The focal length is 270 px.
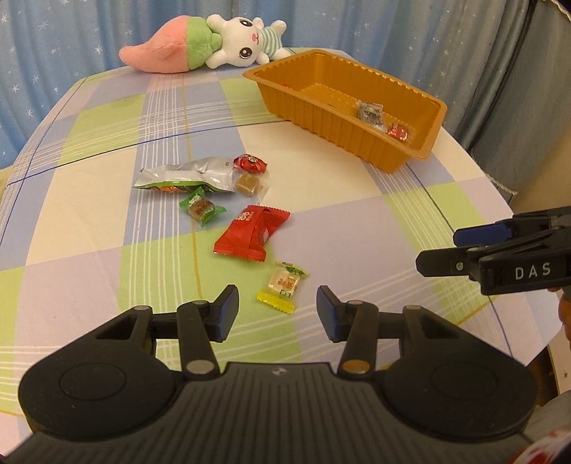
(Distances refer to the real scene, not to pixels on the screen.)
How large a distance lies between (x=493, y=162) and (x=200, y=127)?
1321 millimetres

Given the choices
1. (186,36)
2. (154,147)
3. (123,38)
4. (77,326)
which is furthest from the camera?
(123,38)

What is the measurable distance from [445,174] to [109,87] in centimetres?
69.6

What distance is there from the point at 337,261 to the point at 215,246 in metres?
0.114

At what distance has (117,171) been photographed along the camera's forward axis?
11.78 inches

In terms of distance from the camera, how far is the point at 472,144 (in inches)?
43.54

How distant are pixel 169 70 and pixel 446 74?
1178 millimetres

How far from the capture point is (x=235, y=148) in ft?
1.101

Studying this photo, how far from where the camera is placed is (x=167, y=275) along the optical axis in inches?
8.86

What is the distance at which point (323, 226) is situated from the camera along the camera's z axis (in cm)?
27.0

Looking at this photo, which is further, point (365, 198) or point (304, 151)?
point (304, 151)

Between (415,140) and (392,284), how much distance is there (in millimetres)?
256

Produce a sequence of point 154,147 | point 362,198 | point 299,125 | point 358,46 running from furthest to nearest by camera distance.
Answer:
point 358,46 → point 299,125 → point 154,147 → point 362,198

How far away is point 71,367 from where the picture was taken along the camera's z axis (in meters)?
0.047

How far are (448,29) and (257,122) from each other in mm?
1073

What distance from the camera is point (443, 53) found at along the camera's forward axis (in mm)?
834

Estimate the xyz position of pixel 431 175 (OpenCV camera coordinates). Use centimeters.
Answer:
(22.1, -7.5, 33.8)

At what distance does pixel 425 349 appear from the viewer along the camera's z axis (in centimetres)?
6.1

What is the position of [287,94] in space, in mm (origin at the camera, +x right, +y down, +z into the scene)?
(11, -174, 324)

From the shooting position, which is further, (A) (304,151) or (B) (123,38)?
(B) (123,38)

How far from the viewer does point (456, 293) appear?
22.9 centimetres

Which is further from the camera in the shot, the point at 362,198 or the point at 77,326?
the point at 362,198

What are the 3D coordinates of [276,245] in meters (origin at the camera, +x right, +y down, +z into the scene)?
(-0.002, 0.018, 0.253)
